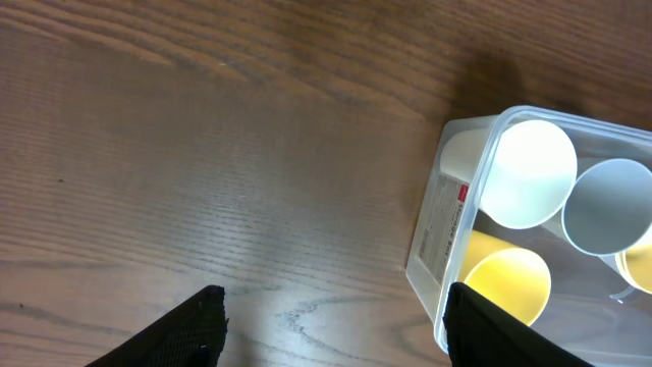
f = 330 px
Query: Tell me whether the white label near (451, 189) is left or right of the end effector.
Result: right
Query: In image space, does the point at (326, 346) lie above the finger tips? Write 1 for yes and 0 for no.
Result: 0
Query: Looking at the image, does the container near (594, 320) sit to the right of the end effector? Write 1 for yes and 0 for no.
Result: 1
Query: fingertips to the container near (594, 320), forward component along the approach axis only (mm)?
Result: 203 millimeters
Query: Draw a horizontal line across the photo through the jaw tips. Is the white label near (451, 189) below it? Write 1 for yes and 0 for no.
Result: 0
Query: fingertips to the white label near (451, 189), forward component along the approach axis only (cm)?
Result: 16.0 centimeters
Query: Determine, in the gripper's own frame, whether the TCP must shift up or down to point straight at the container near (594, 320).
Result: down
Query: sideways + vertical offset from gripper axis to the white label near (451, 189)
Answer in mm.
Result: 97 millimeters right; 45 millimeters down
